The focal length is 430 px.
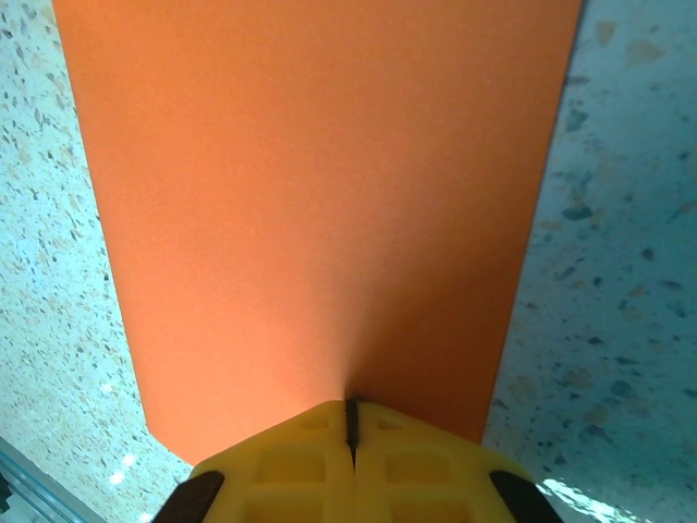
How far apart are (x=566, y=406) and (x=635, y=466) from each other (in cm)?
1.4

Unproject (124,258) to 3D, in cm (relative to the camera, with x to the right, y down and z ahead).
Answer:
(-6.0, -0.2, 11.3)

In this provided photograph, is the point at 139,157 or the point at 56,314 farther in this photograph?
the point at 56,314

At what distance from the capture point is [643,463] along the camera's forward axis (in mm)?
65

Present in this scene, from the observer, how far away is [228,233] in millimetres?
88

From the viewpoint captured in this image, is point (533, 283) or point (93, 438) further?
point (93, 438)

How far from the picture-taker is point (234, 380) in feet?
0.361

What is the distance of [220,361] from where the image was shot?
0.109m

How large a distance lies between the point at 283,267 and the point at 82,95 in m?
0.061

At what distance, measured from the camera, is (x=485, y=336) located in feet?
0.228

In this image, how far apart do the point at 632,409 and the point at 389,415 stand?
40mm

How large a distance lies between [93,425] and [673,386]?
0.202 metres

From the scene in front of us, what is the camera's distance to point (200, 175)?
86mm

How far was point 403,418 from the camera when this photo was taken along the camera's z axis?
0.263 feet

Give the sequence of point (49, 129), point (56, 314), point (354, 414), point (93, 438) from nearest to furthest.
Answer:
1. point (354, 414)
2. point (49, 129)
3. point (56, 314)
4. point (93, 438)

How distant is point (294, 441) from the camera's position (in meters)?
0.072

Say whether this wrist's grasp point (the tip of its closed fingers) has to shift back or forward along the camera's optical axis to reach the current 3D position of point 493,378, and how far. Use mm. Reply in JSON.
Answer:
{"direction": "back", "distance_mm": 21}

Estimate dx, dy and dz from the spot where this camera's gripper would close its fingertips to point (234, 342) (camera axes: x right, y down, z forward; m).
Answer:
(-0.029, -0.016, 0.010)

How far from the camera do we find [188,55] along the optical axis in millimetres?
74

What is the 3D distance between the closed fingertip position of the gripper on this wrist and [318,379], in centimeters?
1.3

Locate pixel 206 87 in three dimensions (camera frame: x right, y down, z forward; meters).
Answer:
(-0.026, -0.032, 0.076)

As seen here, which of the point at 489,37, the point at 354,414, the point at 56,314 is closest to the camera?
the point at 489,37

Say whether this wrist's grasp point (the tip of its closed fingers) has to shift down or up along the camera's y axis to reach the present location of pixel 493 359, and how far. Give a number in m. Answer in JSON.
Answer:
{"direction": "up", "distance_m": 0.019}

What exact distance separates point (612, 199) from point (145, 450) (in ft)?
0.573

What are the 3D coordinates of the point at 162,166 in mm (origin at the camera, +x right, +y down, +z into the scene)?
(-40, -21, 90)

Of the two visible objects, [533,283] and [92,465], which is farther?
[92,465]

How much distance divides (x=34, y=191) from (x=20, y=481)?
0.280m
